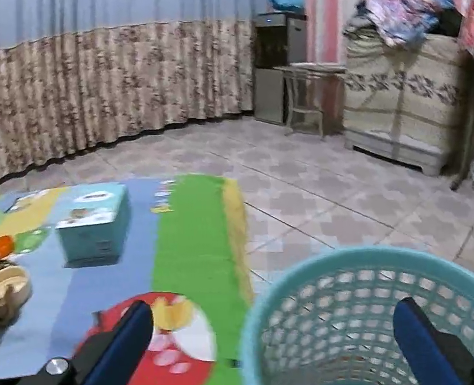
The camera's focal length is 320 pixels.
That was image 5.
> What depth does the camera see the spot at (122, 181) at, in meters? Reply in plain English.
I'd estimate 0.54 metres.
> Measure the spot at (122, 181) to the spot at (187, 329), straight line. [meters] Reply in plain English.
About 0.35 metres apart.
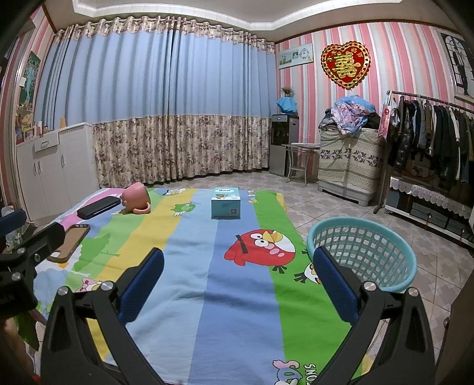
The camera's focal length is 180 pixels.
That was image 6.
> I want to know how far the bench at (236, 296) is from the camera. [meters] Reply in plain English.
The depth is 0.21 metres.
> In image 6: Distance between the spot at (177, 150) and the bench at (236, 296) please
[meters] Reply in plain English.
My estimate is 2.50 metres.
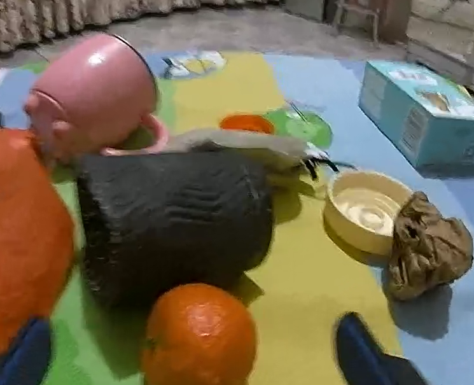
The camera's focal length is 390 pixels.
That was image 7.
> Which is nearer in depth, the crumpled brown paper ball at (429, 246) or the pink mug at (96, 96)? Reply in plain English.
The crumpled brown paper ball.
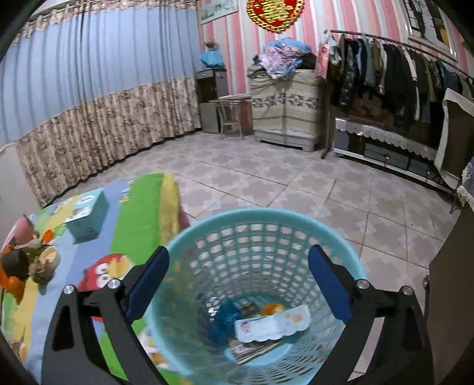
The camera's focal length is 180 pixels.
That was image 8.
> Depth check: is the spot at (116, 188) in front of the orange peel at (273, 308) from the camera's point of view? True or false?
False
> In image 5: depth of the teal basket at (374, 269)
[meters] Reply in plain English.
The teal basket at (374, 269) sits about 0.30 metres away.
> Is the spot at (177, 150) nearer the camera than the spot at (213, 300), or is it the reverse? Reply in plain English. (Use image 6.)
Closer: the spot at (213, 300)
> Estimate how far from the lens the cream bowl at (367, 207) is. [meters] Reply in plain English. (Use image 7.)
Around 0.23 metres.
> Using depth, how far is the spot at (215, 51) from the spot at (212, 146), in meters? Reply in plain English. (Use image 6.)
Estimated: 1.60 metres.
